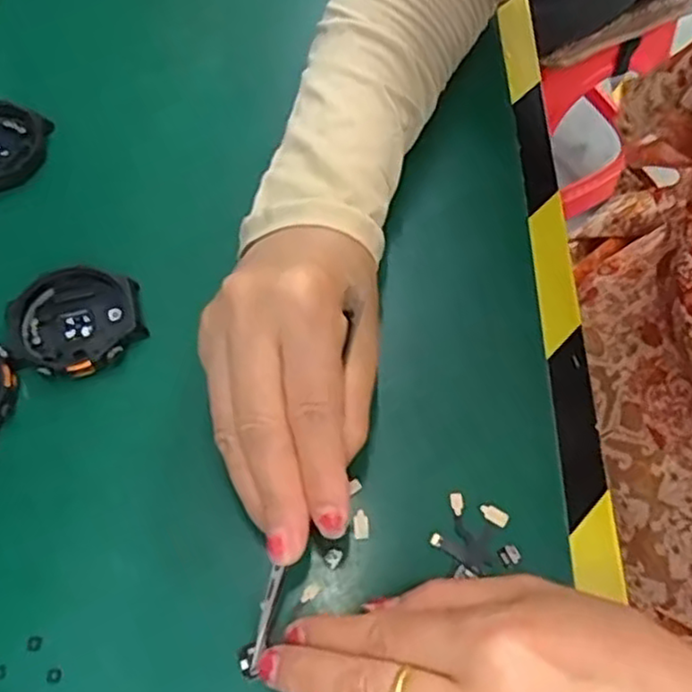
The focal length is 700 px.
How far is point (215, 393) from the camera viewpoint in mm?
242

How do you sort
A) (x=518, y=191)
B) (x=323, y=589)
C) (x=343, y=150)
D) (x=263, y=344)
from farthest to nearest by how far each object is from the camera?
1. (x=518, y=191)
2. (x=343, y=150)
3. (x=323, y=589)
4. (x=263, y=344)

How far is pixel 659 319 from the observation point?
15.08 inches

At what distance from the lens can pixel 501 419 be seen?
0.285 meters

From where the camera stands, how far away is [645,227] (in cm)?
46.6

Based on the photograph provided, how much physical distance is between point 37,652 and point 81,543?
3.8 centimetres

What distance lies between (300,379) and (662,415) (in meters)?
0.233

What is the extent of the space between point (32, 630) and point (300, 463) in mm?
114

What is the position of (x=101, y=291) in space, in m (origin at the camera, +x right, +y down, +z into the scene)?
(-0.106, -0.023, 0.311)

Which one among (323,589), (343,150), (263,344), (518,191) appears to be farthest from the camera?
(518,191)

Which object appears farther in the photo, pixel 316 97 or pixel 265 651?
pixel 316 97

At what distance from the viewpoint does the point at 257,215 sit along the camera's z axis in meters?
0.289

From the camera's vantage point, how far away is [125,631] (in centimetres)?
24.9

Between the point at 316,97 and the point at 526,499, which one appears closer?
the point at 526,499

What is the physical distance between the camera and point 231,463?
0.245 meters

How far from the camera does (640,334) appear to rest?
0.390 meters

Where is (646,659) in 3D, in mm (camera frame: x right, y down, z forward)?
(89, 92, 204)

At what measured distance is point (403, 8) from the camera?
31.8cm

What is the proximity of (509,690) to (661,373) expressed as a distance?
0.775ft

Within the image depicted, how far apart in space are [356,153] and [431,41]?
3.04 inches

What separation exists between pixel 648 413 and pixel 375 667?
23.3 cm

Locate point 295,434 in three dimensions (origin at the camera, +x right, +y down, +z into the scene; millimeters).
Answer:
(-16, 29, 229)

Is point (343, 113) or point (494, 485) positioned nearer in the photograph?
point (494, 485)
